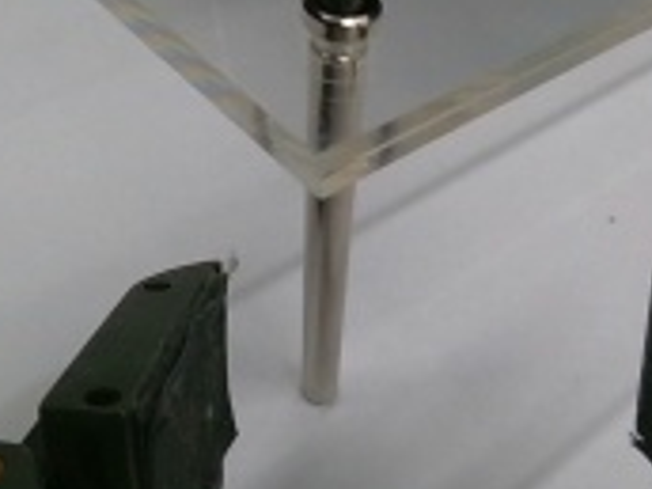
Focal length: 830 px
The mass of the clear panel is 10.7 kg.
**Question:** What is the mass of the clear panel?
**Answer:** 10.7 kg

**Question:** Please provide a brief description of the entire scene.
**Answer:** A clear, thick panel with a pointed corner is seen from above, with a shiny metal rod standing beneath that corner on a white surface. A dark gripper finger is visible at the lower left, and part of another dark object appears at the right edge.

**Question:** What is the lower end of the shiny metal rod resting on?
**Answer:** A plain white surface

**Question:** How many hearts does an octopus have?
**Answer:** Three hearts

**Question:** How far does the camera sit from the point near column 343, row 5 (m)?
**Answer:** about 0.083 m

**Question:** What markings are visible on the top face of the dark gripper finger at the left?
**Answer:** The top face of the dark finger has two round holes.

